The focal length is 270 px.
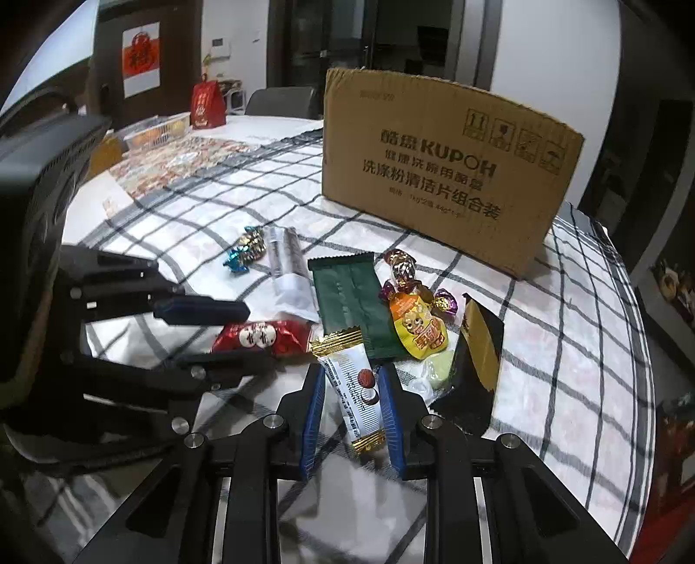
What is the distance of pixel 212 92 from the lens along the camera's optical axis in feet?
1.958

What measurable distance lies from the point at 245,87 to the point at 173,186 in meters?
2.068

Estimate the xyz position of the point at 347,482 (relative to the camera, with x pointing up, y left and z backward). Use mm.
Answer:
(-91, 2, -110)

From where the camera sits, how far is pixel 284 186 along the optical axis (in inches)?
12.49

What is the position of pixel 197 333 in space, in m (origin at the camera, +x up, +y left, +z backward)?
(-0.024, 0.106, -0.162)

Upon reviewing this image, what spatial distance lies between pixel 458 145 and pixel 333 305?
0.158m

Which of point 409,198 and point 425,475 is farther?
point 409,198

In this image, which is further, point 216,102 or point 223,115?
point 223,115

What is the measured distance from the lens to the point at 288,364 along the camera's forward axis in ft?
0.504

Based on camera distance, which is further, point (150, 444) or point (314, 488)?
point (314, 488)

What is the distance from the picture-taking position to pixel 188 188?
322 millimetres

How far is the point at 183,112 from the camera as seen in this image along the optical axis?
1.476 m

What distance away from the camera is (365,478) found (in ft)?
0.366

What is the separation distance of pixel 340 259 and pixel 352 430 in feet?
0.422

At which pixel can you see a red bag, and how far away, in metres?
(207, 106), 0.628 metres

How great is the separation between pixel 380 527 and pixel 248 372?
0.104m

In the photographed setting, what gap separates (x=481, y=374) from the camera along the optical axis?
0.137 metres

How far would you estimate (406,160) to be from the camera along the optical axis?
209mm
